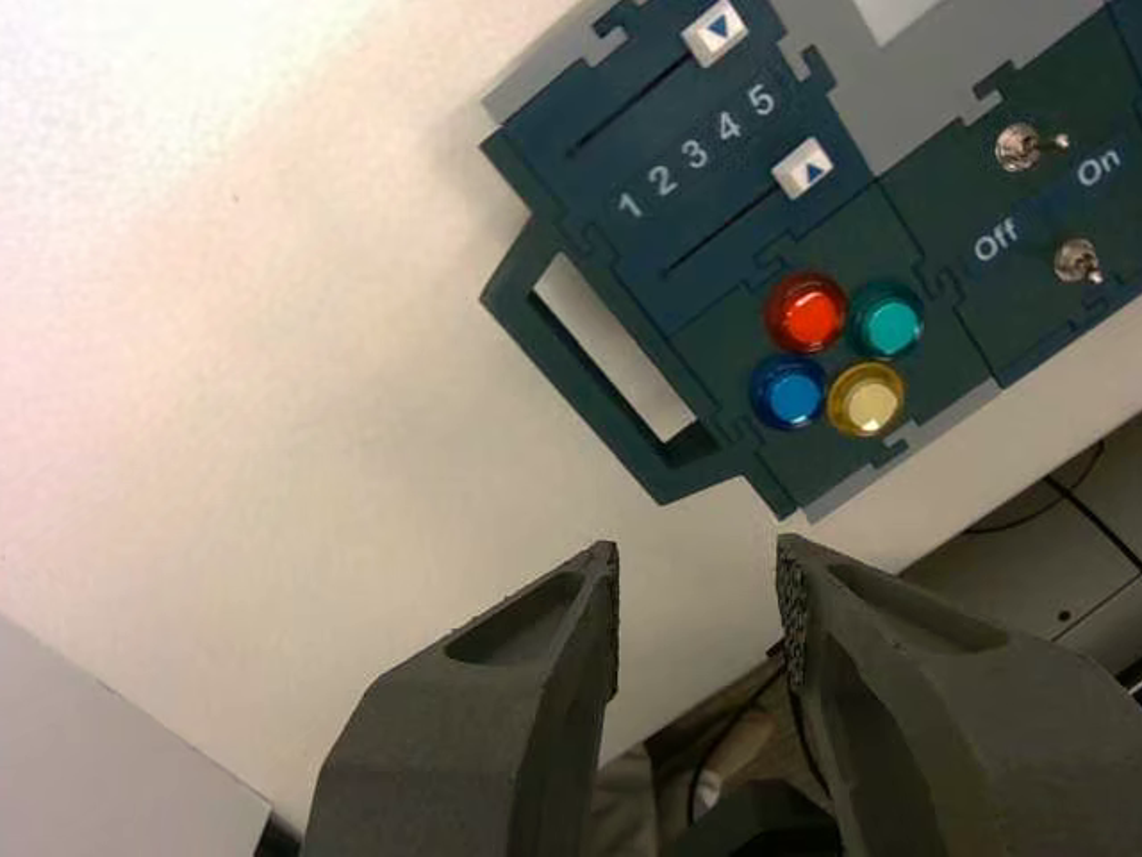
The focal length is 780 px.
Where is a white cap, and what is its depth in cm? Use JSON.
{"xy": [805, 168], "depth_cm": 27.4}
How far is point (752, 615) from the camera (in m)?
0.472
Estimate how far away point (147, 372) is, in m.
0.380
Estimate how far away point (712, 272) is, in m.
0.299
